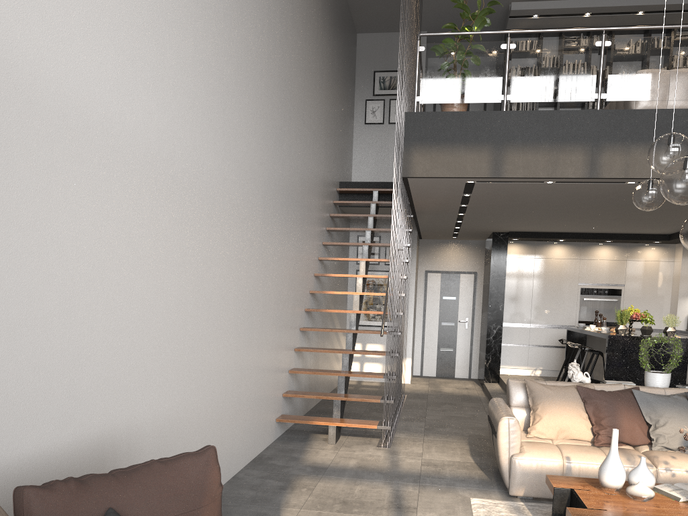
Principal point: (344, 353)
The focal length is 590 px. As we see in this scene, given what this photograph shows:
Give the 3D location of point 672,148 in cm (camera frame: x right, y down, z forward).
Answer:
(175, -110, 313)

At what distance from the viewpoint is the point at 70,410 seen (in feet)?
8.48

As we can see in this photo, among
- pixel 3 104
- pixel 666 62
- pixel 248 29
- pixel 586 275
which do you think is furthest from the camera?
pixel 586 275

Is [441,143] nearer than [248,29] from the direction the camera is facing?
No

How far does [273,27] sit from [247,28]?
0.79 metres

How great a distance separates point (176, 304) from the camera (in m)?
3.59

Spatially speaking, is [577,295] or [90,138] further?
[577,295]

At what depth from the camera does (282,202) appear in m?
5.86

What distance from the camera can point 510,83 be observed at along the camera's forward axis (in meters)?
5.46

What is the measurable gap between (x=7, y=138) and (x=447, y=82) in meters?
4.43

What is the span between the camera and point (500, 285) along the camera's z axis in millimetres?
9812

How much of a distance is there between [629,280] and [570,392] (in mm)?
5873

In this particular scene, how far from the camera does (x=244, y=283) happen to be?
484cm

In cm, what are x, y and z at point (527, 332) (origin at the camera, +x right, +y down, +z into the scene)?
(317, -36, 1014)

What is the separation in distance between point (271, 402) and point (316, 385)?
7.33 feet

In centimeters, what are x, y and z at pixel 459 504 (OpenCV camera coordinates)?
(85, 111, 431)

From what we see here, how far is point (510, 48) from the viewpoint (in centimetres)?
543

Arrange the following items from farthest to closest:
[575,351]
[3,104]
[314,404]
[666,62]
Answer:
[575,351] > [314,404] > [666,62] > [3,104]

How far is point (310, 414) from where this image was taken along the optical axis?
738cm

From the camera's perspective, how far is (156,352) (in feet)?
11.0

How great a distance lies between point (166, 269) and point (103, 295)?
0.69 metres

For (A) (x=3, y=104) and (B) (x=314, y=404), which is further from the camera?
(B) (x=314, y=404)

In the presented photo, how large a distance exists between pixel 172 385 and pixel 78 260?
1176 mm
